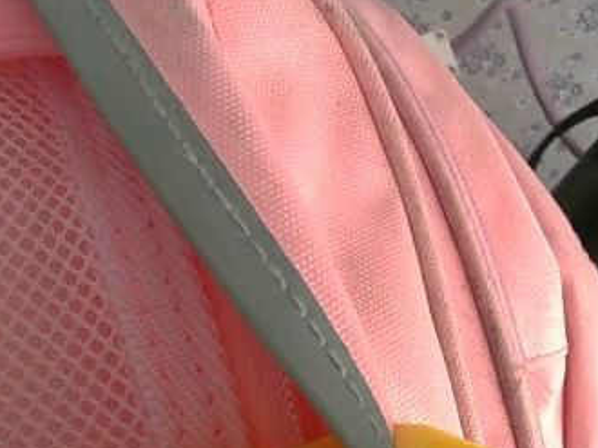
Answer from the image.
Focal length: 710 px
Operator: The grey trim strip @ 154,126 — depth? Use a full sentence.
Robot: The estimated depth of the grey trim strip @ 154,126 from the camera is 0.082m.
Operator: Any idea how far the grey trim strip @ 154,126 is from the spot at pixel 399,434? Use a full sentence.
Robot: The distance from the grey trim strip @ 154,126 to the spot at pixel 399,434 is 0.046m.
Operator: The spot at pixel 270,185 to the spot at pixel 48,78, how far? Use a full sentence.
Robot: In the real scene, the spot at pixel 270,185 and the spot at pixel 48,78 are separated by 0.036m, point to point.
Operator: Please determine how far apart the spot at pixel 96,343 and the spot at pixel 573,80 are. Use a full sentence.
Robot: The vector from the spot at pixel 96,343 to the spot at pixel 573,80 has a length of 0.693m.
